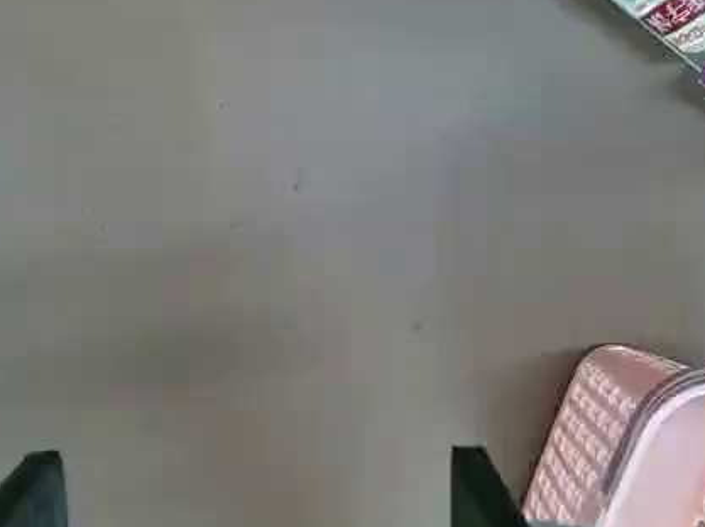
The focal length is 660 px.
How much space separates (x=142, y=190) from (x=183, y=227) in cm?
5.1

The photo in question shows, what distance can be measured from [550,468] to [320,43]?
450 mm

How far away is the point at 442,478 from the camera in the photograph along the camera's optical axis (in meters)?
0.67

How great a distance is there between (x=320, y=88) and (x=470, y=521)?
0.52 meters

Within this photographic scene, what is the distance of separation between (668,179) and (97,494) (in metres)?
0.63

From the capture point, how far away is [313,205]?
2.013 ft

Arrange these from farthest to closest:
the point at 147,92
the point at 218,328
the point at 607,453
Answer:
1. the point at 218,328
2. the point at 147,92
3. the point at 607,453

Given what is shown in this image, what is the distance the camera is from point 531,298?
2.113 ft

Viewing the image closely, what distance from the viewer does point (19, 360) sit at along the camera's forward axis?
0.61m

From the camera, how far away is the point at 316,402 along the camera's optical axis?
2.119 ft

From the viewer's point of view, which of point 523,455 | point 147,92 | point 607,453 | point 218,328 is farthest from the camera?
point 523,455

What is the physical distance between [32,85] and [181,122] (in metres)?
0.14

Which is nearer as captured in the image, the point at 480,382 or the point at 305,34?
the point at 305,34

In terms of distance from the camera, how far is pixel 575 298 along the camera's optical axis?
0.65m

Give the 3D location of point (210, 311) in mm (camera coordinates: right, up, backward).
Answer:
(-136, -46, -622)

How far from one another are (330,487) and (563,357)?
261mm

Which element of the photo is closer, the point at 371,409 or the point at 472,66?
the point at 472,66

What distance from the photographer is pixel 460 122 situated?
0.61 meters

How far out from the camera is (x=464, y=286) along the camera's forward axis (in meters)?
0.64

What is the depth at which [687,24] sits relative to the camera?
555 millimetres

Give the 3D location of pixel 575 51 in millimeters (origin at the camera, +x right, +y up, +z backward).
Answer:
(204, 196, -608)

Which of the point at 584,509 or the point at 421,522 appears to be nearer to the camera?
the point at 584,509

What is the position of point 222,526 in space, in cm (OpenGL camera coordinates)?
(-13.1, -26.2, -65.9)
